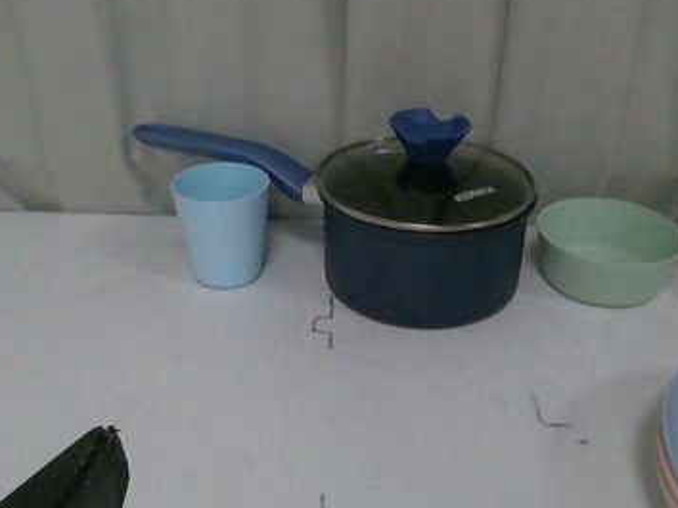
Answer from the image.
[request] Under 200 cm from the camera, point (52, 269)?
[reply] yes
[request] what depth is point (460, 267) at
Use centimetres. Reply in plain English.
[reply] Point (460, 267) appears at a camera distance of 54.0 cm.
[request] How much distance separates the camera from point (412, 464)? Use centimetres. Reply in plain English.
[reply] Point (412, 464) is at a depth of 45.1 cm.
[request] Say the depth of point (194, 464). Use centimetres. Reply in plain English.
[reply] The distance from the camera to point (194, 464) is 45.1 cm.
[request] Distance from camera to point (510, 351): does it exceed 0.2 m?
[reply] yes
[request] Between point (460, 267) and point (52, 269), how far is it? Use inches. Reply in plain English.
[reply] In the real scene, point (52, 269) and point (460, 267) are separated by 13.5 in, point to point.
